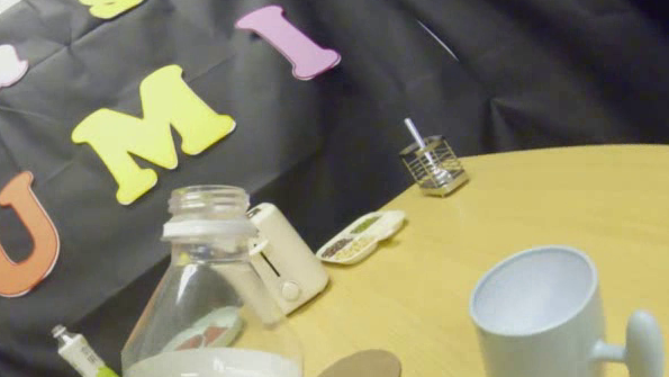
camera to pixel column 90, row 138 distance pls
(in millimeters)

730

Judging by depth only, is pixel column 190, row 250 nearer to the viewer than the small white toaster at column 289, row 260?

Yes

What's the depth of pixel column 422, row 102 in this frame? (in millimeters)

949

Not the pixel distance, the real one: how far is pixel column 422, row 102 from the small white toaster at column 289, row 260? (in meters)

0.670

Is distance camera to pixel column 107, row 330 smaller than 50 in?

Yes

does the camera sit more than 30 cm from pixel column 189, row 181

Yes

